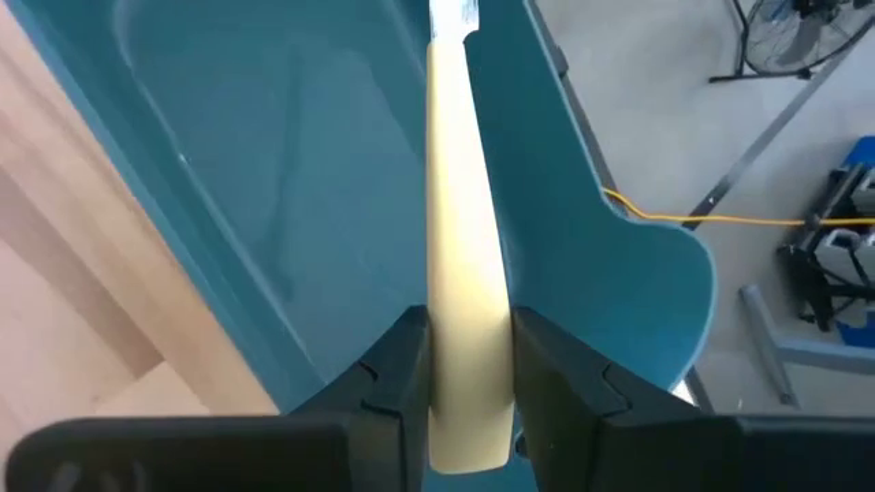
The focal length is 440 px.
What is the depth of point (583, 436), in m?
0.066
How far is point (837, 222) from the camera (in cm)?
238.8
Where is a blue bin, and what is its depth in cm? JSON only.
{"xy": [250, 100], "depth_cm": 21.7}
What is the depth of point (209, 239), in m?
0.202
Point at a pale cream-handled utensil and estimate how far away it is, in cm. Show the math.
Location: (469, 309)
Edges: (428, 236), (498, 236)
Size in pixels = 498 − 428 = 70 px
Physical size ≈ 1.7 cm
Depth = focal length × physical size ÷ size in pixels = 440 × 1.7 ÷ 70 = 10.7 cm
